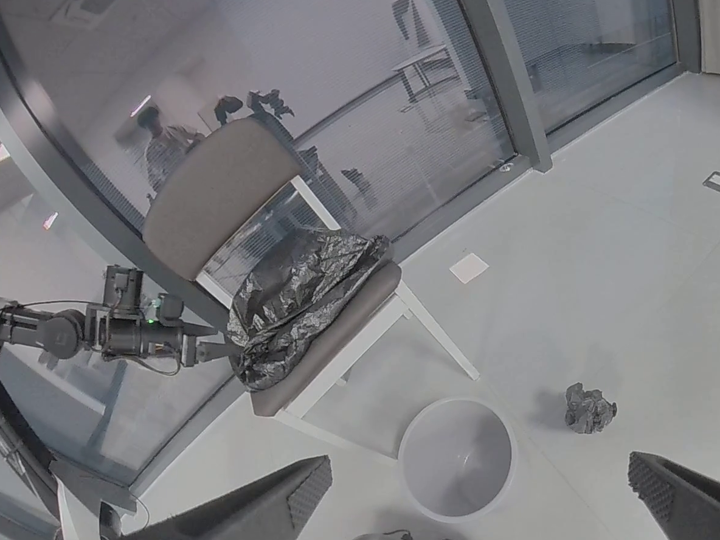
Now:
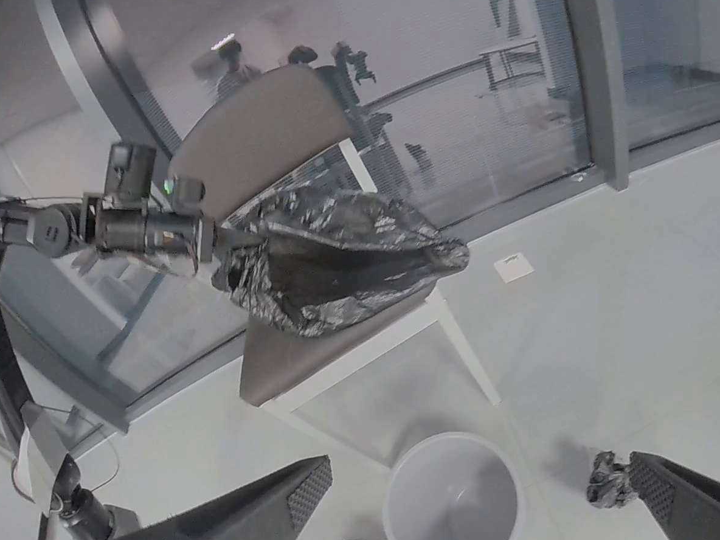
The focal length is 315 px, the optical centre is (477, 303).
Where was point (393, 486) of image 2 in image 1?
[404, 458]
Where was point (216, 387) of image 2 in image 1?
[207, 442]
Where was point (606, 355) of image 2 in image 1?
[561, 313]
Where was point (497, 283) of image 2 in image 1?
[455, 282]
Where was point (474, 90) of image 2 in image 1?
[395, 105]
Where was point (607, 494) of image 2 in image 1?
[583, 417]
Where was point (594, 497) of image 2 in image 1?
[572, 421]
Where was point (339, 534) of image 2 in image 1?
[367, 531]
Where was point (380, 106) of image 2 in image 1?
[308, 138]
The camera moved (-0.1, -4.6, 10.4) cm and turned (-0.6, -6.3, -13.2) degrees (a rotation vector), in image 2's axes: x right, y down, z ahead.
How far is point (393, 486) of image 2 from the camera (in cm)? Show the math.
In image 1: (404, 458)
Lens distortion: too large to triangulate
Depth by eye ~ 47.0 cm
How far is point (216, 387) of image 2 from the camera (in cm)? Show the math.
In image 1: (207, 442)
Lens distortion: too large to triangulate
Depth by eye ~ 113.1 cm
